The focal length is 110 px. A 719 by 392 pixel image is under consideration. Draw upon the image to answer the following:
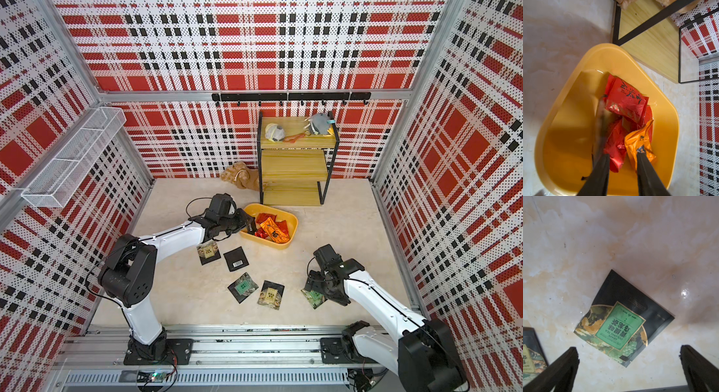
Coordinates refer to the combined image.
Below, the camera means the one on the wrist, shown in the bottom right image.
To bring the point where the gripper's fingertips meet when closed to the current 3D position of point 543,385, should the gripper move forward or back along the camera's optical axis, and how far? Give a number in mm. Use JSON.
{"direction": "back", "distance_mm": 29}

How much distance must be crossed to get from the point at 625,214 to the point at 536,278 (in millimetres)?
118

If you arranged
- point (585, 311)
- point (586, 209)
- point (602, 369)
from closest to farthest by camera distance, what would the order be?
point (586, 209)
point (585, 311)
point (602, 369)

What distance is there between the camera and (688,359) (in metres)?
0.085

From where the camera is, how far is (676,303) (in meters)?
0.109

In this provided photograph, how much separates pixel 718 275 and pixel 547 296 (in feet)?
0.598

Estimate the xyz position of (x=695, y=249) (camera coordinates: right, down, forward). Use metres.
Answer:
(0.066, -0.037, 0.092)

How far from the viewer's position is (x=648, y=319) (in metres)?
0.121

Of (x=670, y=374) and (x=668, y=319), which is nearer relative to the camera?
(x=668, y=319)

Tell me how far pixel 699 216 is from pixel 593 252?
9.6cm

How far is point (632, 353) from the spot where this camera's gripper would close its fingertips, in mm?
49

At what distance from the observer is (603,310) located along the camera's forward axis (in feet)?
0.420

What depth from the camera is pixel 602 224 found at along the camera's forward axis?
0.101 meters

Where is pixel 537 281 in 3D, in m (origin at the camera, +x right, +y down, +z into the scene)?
(-0.096, -0.014, 0.133)

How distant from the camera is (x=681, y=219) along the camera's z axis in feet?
0.289

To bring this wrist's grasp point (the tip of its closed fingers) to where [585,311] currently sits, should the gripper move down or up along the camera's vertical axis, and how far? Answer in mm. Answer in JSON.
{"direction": "up", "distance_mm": 31}

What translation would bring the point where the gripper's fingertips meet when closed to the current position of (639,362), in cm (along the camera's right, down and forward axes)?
(1.7, 3.3, 4.6)

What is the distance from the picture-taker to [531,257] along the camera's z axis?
0.125 m

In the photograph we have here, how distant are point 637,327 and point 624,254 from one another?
0.077 m

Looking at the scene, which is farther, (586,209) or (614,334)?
(614,334)

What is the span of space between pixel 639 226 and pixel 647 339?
4.42 inches

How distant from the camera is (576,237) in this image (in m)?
0.109

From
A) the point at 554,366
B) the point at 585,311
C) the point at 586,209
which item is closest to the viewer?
the point at 554,366

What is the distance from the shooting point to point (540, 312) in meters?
0.146

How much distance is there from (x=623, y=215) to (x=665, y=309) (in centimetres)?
9.3

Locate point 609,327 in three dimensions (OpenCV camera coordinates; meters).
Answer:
(-0.014, 0.037, 0.133)

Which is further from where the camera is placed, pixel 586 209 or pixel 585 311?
pixel 585 311
